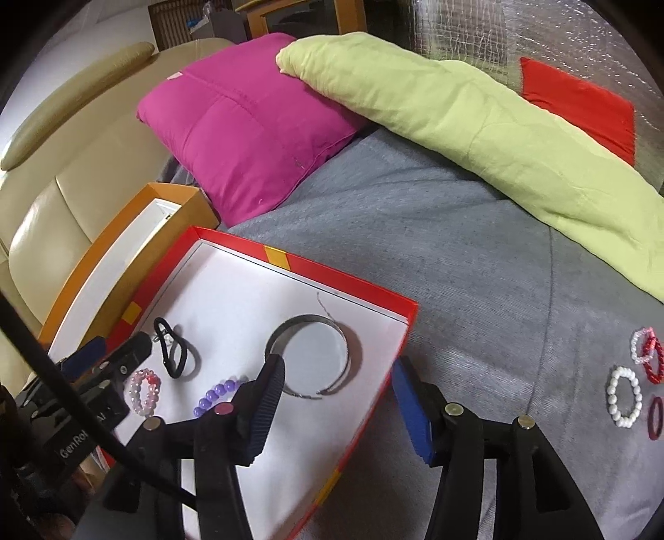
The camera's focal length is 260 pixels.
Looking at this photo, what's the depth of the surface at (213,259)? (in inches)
10.2
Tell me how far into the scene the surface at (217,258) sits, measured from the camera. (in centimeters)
25.9
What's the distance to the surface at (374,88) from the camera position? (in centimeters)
22.5
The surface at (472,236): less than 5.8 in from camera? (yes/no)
No.
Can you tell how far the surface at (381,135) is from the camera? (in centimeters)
31.7
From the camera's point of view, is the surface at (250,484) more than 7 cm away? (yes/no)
Yes.
